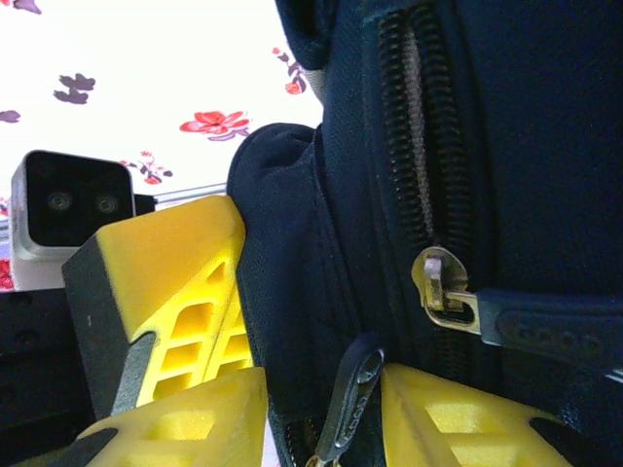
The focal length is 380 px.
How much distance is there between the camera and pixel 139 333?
87mm

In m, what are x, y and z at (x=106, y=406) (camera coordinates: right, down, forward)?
(-0.053, 0.044, 0.095)

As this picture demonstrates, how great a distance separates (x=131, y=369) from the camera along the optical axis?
0.09 m

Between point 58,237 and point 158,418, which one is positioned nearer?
point 158,418

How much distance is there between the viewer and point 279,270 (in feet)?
0.29

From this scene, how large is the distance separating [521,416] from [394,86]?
0.06 meters

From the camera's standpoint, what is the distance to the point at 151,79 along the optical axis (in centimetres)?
50.5

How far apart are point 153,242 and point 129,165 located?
66.1cm

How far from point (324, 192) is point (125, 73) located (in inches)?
20.22

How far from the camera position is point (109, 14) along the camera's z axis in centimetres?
41.0

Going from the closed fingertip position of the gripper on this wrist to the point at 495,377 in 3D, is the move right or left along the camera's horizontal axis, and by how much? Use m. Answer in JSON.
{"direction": "right", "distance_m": 0.034}

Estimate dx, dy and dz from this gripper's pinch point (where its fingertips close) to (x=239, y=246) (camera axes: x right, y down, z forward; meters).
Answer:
(-0.020, -0.033, 0.001)

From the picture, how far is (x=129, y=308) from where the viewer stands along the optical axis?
0.09 metres

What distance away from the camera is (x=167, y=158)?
2.223ft

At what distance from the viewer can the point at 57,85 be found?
0.48m

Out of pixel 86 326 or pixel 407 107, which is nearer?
pixel 407 107

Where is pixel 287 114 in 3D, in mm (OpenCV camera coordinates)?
(-44, -197, 624)

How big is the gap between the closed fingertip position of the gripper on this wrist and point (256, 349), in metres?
0.02

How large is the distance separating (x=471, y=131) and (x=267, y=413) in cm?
7.8

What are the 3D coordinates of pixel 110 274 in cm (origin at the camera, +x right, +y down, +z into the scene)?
(-5.1, 1.0, 9.4)

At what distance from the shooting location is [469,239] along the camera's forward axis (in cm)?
6.6

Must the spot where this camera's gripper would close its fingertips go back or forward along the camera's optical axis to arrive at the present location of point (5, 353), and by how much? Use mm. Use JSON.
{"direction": "forward", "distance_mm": 20}

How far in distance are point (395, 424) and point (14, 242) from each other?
159mm

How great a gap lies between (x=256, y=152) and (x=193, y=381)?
6.7cm

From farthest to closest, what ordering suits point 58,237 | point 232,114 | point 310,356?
1. point 232,114
2. point 58,237
3. point 310,356

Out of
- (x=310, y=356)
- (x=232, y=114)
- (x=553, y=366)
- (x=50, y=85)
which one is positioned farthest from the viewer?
(x=232, y=114)

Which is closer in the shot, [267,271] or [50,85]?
[267,271]
